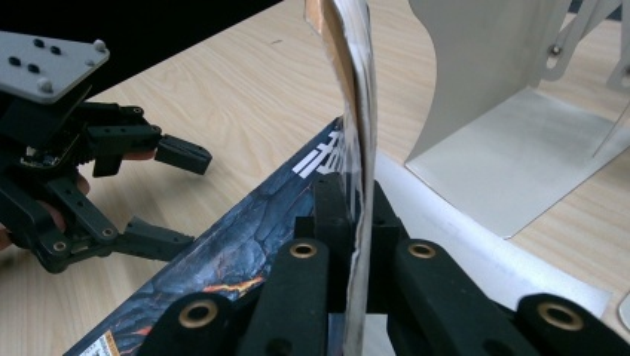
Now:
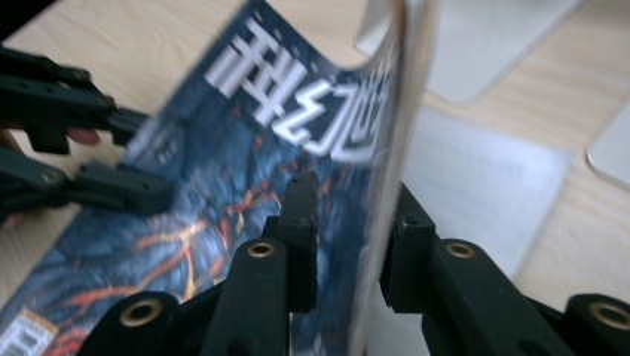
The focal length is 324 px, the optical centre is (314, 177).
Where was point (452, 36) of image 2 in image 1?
[491, 172]
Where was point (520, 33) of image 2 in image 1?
[552, 181]
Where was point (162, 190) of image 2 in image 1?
moved
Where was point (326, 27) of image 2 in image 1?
[378, 141]
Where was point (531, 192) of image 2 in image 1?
hidden
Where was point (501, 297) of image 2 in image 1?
on the gripper
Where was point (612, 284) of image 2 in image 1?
out of view
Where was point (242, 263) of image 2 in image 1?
on the gripper
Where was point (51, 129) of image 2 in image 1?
moved
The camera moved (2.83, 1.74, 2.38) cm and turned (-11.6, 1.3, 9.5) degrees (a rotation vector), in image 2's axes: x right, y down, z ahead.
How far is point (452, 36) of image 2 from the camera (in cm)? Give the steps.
Same point in image 1: (491, 172)
Lens distortion: small
Without the rotation = (491, 172) rotated by (11.6, -1.3, -9.5) degrees = (478, 76)
Shift in y = 76 − 36 = 40 px
Pixels from centre = 76 − 177 = -101 px
Depth = (focal length × move down − pixels from centre × move ahead) ÷ shift = (324 × 1.74 − (-101) × 2.38) ÷ 40 = (563.76 − (-240.38)) ÷ 40 = 804.14 ÷ 40 = 20.1 cm
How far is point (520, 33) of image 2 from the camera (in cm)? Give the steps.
Same point in image 1: (552, 181)
Lens distortion: small
Without the rotation = (552, 181) rotated by (11.6, -1.3, -9.5) degrees = (540, 76)
Shift in y = 76 − 33 = 43 px
Pixels from centre = 76 − 177 = -101 px
Depth = (focal length × move down − pixels from centre × move ahead) ÷ shift = (324 × 1.74 − (-101) × 2.38) ÷ 43 = (563.76 − (-240.38)) ÷ 43 = 804.14 ÷ 43 = 18.7 cm
